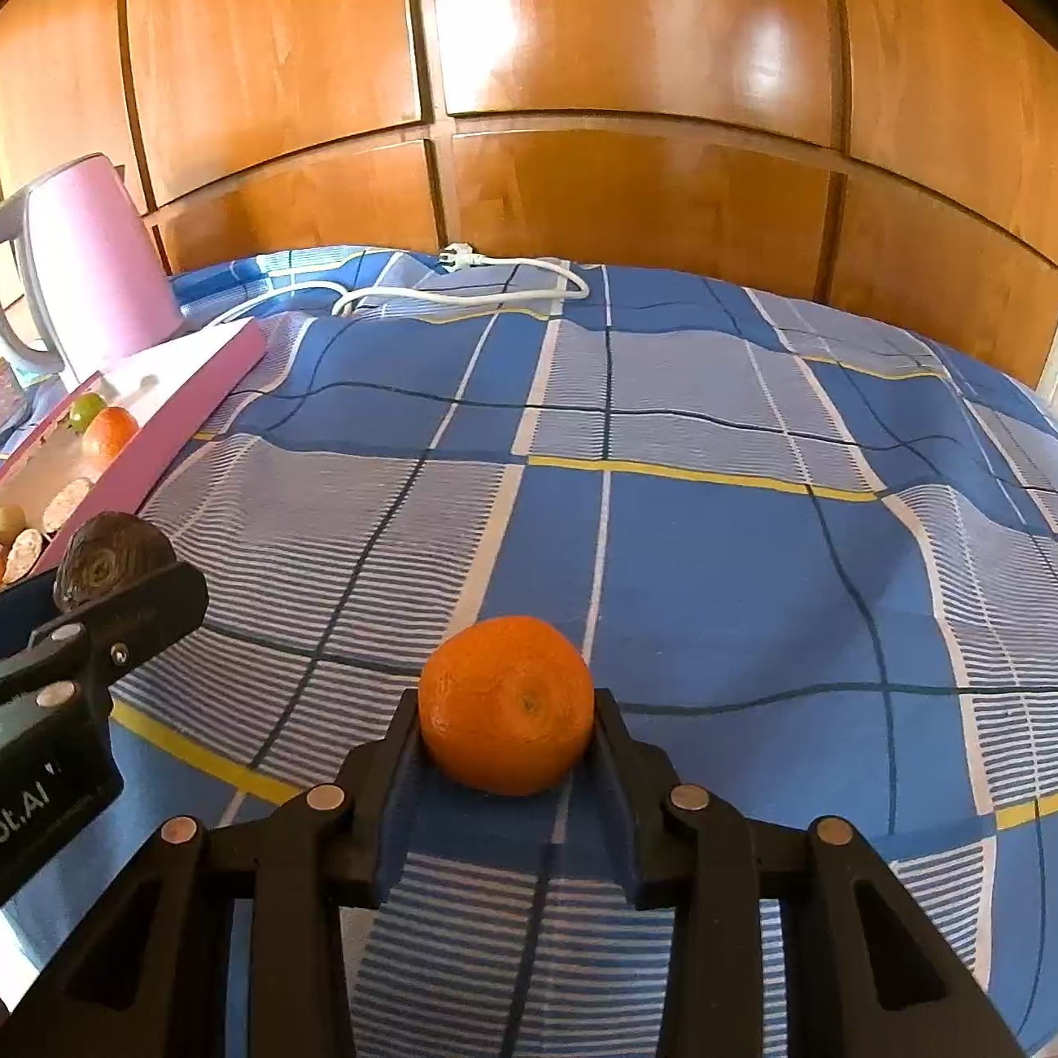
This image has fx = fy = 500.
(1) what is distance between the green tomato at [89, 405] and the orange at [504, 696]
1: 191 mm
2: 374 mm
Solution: 2: 374 mm
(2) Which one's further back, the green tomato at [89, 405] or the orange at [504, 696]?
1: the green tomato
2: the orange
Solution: 1: the green tomato
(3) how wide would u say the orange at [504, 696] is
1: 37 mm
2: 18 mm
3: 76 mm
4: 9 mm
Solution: 1: 37 mm
